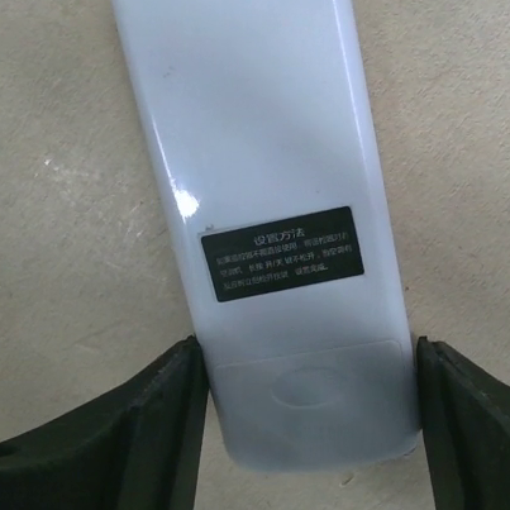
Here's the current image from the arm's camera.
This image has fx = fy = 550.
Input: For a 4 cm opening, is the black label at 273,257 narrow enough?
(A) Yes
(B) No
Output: (A)
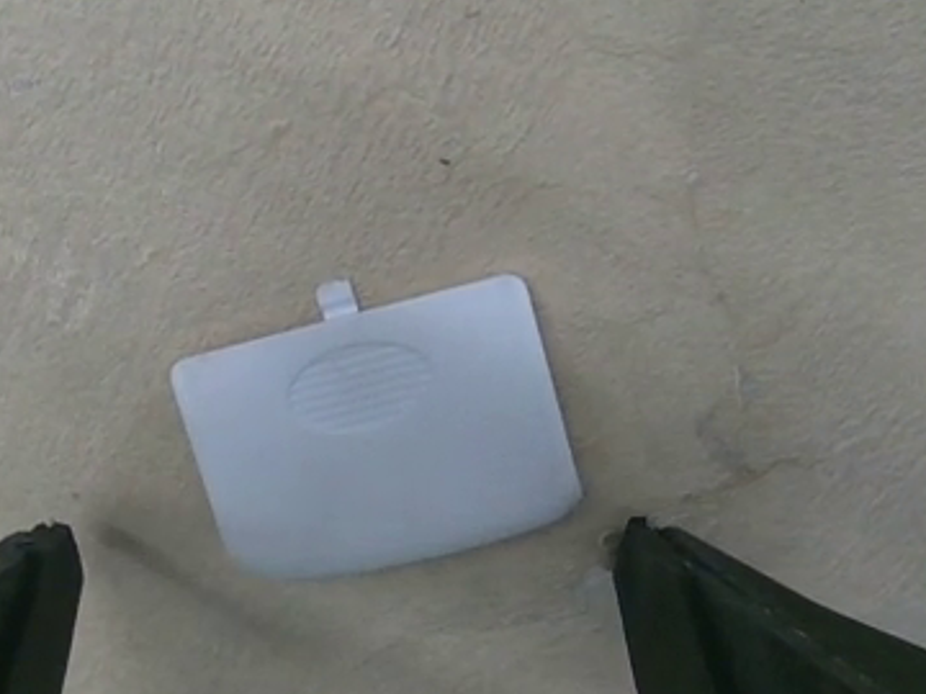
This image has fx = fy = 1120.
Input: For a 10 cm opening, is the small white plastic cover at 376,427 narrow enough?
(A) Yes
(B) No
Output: (A)
